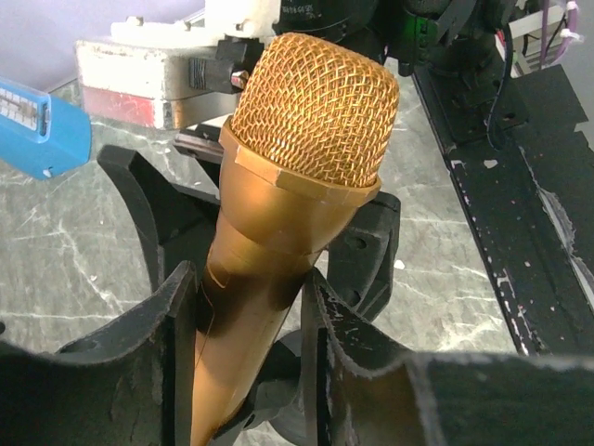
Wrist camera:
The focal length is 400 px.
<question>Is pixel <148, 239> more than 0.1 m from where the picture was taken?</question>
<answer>Yes</answer>
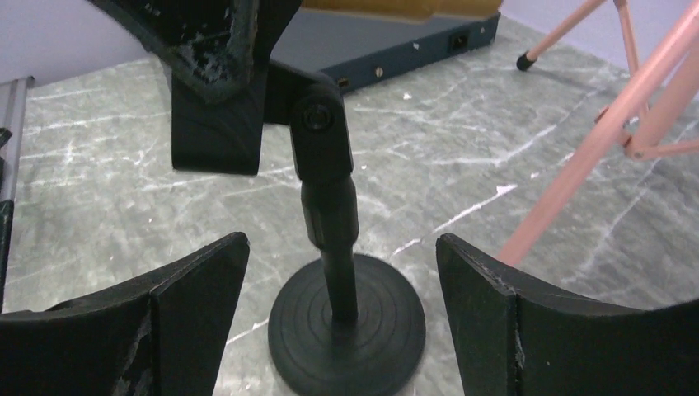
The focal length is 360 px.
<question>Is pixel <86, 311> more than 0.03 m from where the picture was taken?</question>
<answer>Yes</answer>
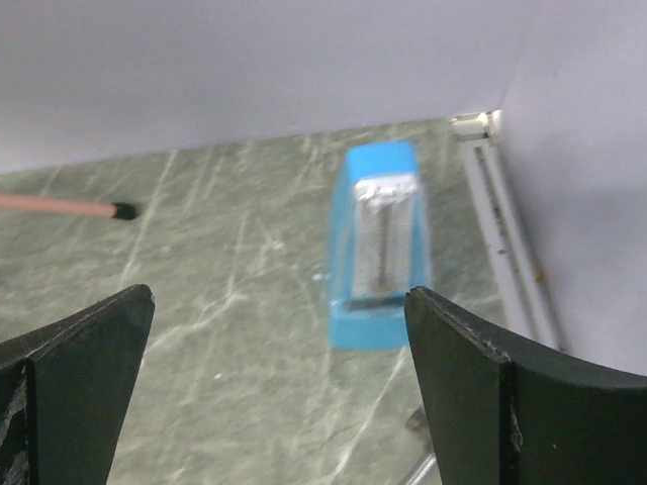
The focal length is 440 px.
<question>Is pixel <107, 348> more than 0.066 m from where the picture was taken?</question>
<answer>Yes</answer>
